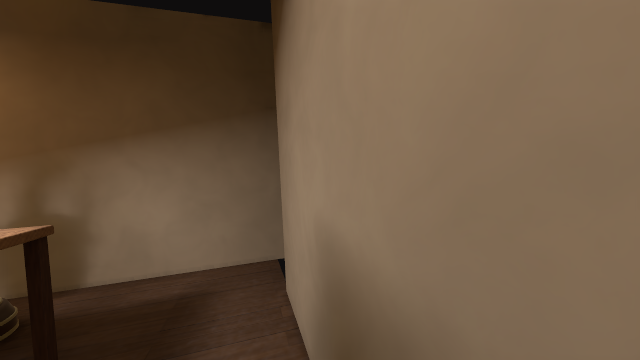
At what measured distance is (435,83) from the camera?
332mm

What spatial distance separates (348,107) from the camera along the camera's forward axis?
61.0 centimetres

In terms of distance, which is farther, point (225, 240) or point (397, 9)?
point (225, 240)

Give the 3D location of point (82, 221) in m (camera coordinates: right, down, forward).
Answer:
(-2.160, 0.377, 2.210)

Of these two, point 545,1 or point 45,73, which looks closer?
point 545,1

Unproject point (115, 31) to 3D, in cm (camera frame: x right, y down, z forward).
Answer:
(-189.5, -137.6, 225.2)

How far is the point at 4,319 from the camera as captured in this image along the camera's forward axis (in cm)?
153.0

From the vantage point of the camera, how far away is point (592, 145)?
7.29 inches

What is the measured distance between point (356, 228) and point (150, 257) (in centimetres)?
256.1

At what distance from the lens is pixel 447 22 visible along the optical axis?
1.007ft

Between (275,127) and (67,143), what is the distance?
185.3cm

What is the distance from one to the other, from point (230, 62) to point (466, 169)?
278.9cm

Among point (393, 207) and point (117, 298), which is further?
point (117, 298)

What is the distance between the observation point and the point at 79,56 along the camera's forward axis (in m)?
2.179

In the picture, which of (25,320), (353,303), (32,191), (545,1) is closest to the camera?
(545,1)

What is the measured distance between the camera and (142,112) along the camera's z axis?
2.326 meters

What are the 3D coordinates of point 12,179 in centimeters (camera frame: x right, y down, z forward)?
(-261.4, -0.4, 206.6)

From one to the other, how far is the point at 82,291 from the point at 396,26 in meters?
3.092

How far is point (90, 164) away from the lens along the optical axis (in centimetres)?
221.9

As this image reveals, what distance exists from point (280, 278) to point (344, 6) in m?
2.137

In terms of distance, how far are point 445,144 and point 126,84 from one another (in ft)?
9.578

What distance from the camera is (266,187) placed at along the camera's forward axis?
2.675 metres

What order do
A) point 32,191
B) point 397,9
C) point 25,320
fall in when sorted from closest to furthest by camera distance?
point 397,9
point 25,320
point 32,191
